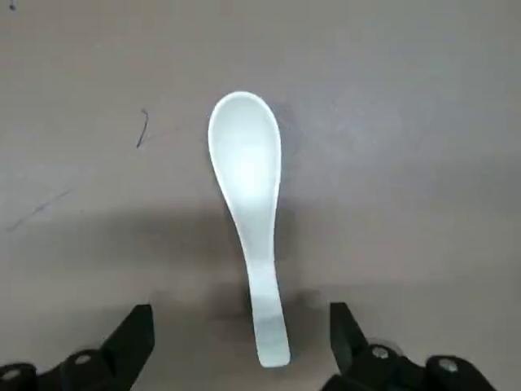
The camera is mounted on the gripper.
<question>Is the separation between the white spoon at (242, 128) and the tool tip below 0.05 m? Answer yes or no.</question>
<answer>No</answer>
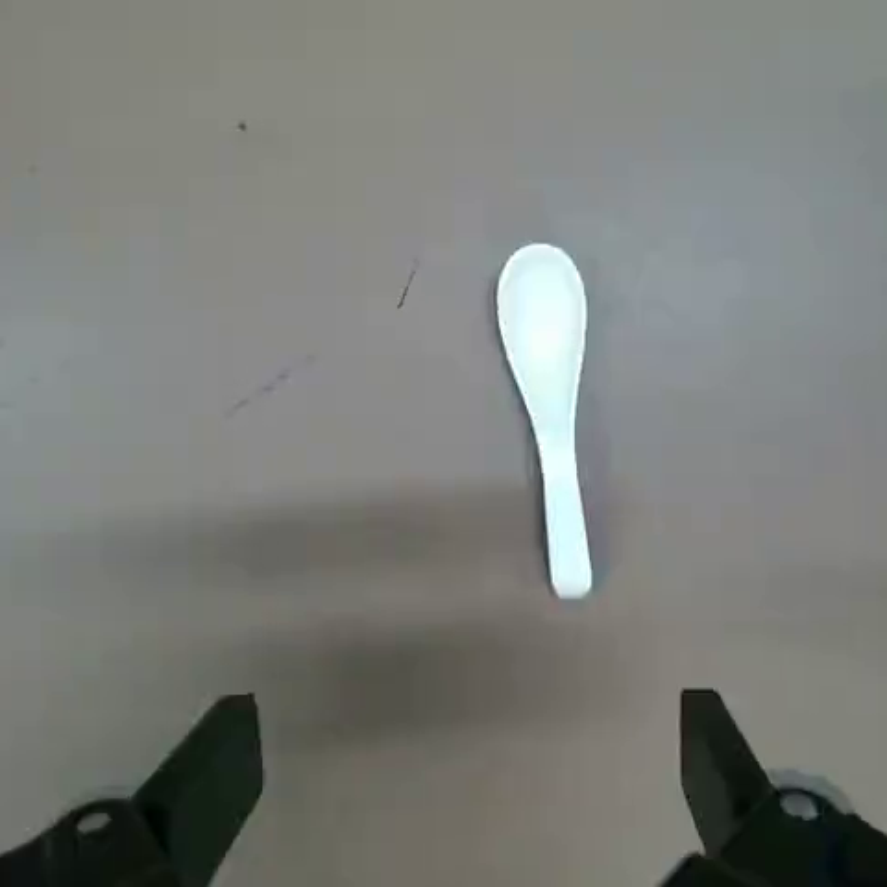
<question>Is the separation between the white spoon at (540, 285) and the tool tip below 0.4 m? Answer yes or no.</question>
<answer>Yes</answer>
